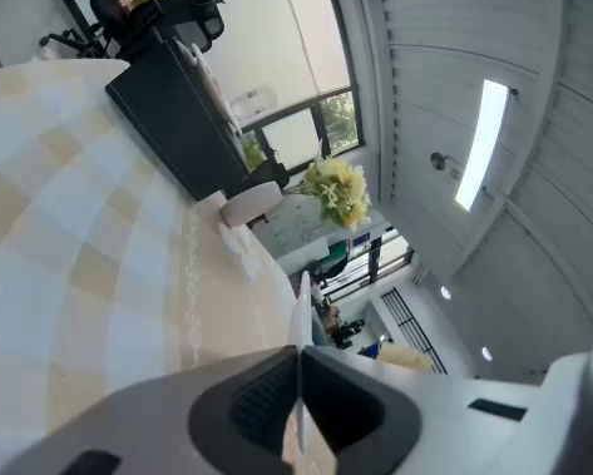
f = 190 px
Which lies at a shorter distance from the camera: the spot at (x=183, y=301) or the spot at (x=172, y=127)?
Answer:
the spot at (x=183, y=301)
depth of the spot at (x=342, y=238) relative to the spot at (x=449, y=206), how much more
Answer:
1.26 metres
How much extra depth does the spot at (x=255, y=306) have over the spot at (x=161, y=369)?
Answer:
0.21 metres
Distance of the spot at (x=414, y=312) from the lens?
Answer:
3.41 metres
